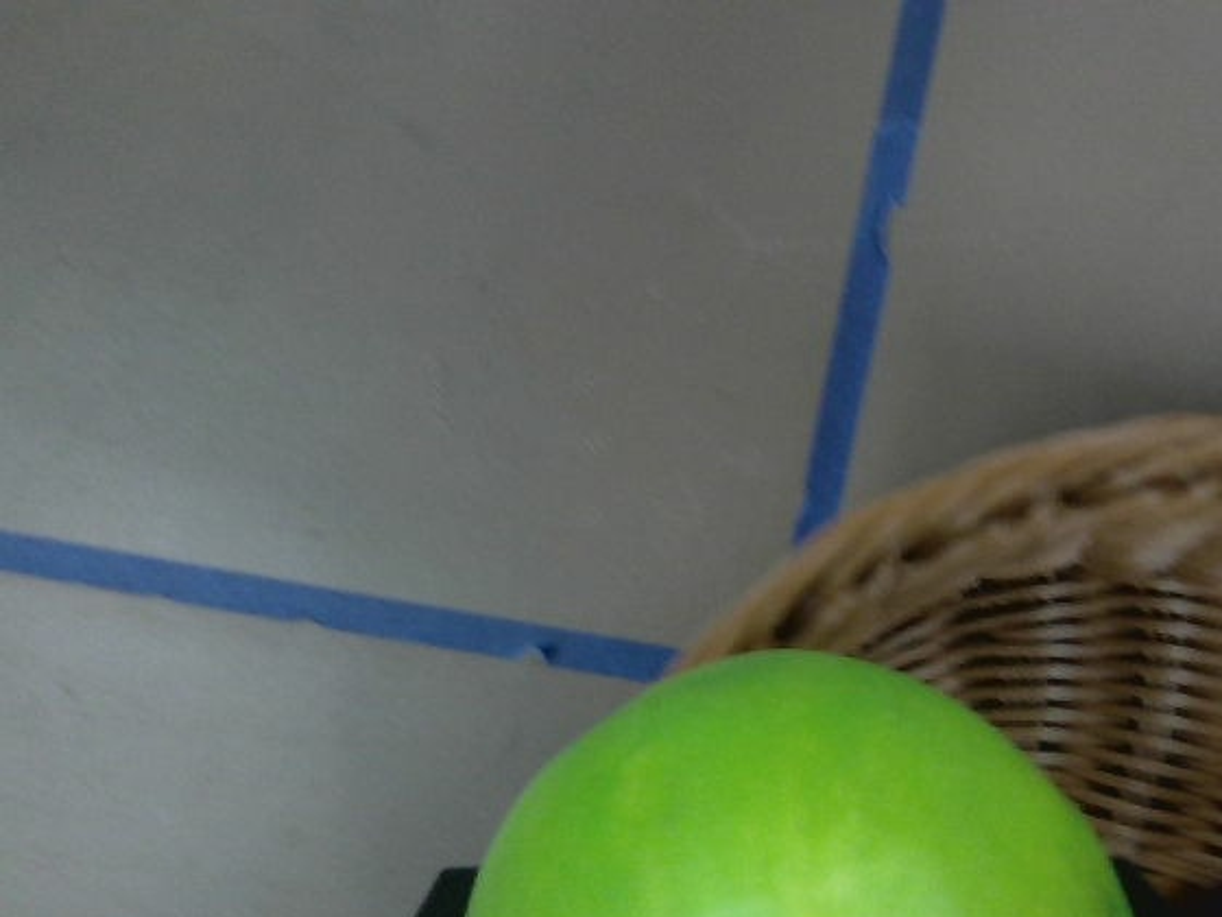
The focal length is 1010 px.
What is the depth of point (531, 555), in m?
0.24
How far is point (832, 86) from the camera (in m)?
0.23
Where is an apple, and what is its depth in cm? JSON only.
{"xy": [793, 850], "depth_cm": 13.1}
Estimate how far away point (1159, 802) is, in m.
0.24
